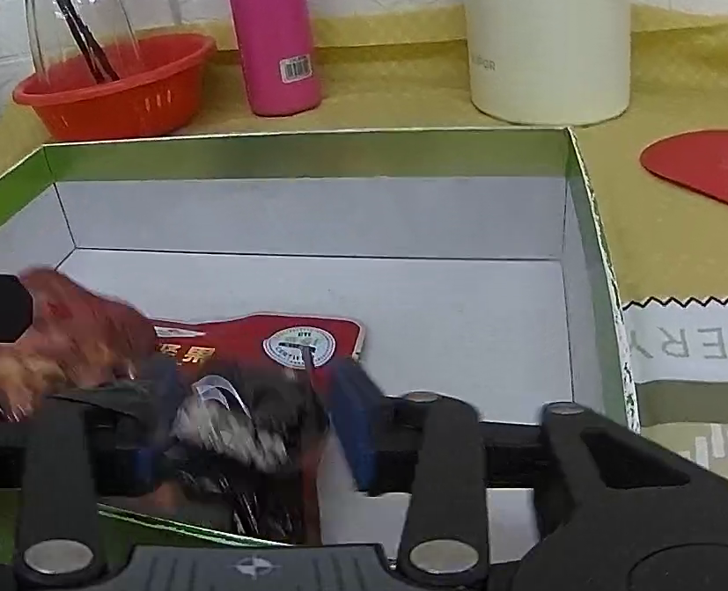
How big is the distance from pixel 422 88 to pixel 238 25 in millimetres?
166

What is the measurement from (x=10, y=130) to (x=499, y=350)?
0.557m

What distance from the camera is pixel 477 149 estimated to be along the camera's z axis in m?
0.282

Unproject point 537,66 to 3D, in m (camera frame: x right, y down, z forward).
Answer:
(0.128, -0.158, 0.439)

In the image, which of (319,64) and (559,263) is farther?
(319,64)

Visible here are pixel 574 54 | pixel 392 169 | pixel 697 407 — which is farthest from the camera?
pixel 574 54

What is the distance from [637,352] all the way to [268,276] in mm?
178

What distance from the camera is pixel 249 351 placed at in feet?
0.843

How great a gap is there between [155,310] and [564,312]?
0.626 feet

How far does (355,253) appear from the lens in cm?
32.5

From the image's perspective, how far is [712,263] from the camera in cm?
29.6

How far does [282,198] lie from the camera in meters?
0.315

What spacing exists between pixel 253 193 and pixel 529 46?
0.244 m

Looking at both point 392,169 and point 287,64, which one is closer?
point 392,169

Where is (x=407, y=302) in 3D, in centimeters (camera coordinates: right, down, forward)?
(1.9, 0.3, 29.5)

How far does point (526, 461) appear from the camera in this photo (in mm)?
88

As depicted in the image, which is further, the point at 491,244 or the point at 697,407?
the point at 491,244

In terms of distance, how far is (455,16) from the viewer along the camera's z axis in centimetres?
53.4

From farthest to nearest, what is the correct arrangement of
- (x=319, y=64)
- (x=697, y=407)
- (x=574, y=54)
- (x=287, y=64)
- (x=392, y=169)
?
(x=319, y=64) > (x=287, y=64) > (x=574, y=54) > (x=392, y=169) > (x=697, y=407)

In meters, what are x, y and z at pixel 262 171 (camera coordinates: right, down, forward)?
(-0.048, -0.060, 0.308)

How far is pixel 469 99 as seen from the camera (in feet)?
1.695

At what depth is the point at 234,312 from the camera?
30.2 centimetres

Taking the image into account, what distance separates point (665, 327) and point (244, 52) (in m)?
0.401
